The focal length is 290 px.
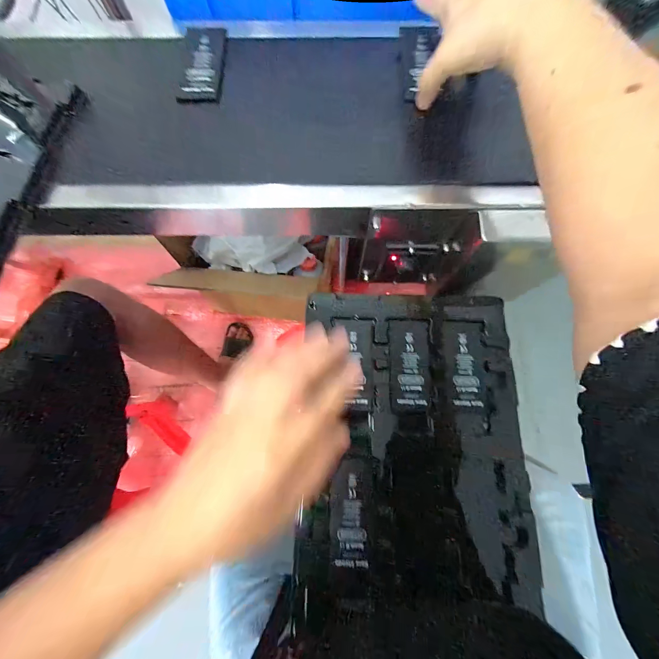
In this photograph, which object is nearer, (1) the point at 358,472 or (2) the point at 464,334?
(1) the point at 358,472

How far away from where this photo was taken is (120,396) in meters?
0.635

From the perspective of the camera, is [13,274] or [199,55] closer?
[199,55]

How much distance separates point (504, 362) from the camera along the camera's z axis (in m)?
0.318

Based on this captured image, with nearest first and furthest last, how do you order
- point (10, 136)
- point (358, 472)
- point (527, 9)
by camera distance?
1. point (527, 9)
2. point (358, 472)
3. point (10, 136)

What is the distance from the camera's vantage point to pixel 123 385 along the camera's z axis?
0.634 meters

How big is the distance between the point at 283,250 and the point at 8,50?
0.476 metres

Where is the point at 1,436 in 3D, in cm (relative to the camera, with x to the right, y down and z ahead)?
(-49.9, 16.2, 44.2)

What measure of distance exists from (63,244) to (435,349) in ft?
3.980

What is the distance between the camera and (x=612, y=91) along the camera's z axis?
154mm

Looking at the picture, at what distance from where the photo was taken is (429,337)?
1.073 feet

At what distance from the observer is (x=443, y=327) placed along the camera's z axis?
13.06 inches

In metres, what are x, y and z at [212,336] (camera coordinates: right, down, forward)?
(-0.388, 0.022, 0.964)

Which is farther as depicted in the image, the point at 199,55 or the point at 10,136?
the point at 10,136

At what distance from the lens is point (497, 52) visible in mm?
210

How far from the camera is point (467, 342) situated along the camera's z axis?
1.070 feet

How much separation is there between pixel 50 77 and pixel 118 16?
0.862 ft

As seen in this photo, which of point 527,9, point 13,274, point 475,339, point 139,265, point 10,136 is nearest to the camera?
point 527,9

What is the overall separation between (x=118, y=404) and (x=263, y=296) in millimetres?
406

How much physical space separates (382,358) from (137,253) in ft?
3.855

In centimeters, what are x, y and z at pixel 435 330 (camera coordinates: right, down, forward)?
(12.0, 0.1, 32.9)

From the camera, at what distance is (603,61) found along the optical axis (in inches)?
6.22
